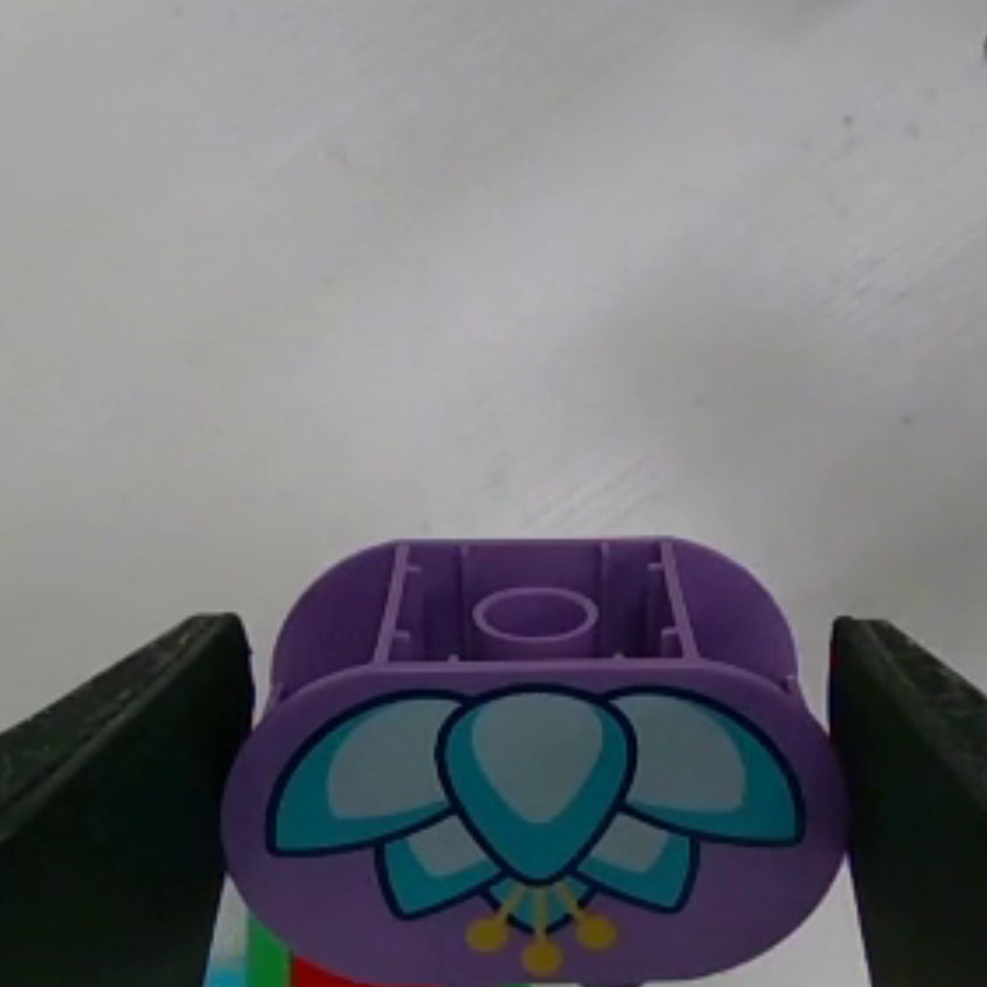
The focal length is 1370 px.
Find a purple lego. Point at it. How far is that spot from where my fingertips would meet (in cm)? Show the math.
Where the fingertips would meet: at (533, 648), depth ~ 14.9 cm
Purple lego: at (533, 761), depth ~ 13.2 cm
Ahead = object depth - fingertip depth = 13.2 - 14.9 = -1.7 cm
Right of the fingertips ~ 0.1 cm
Down from the fingertips ~ 0.9 cm
Distance = sqrt(ahead**2 + right**2 + down**2) = sqrt((-1.7)**2 + 0.1**2 + 0.9**2) = 1.9 cm
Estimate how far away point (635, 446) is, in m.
0.371
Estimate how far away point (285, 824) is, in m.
0.134
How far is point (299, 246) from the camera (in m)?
0.381
